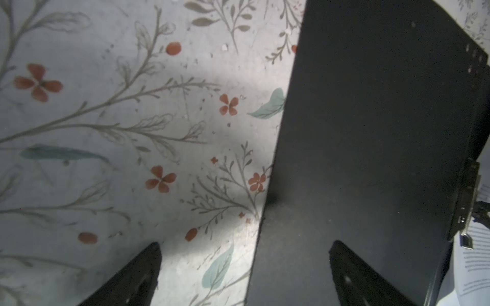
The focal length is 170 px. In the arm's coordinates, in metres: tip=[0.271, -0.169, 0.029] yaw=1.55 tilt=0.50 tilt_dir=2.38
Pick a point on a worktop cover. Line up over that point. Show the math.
Worktop cover: pixel (106, 119)
Going straight down, the gripper lands at: (232, 231)
Error right in the image ≈ -0.064 m
Error up in the image ≈ 0.068 m
Image right, in the arm's axes = (cos(yaw), sin(yaw)) = (cos(1.55), sin(1.55)) = (0.021, 1.000)
Image up, in the arm's axes = (-sin(yaw), cos(yaw)) = (-1.000, 0.021)
Move = error right × image right + error up × image up = -0.064 × (0.021, 1.000) + 0.068 × (-1.000, 0.021) = (-0.069, -0.063) m
New position = tip + move = (0.271, -0.169) + (-0.069, -0.063) = (0.202, -0.232) m
Distance to move = √((-0.069)² + (-0.063)²) = 0.093 m
Lined up before the move (within 0.02 m)? 0.093 ≥ 0.02, so no
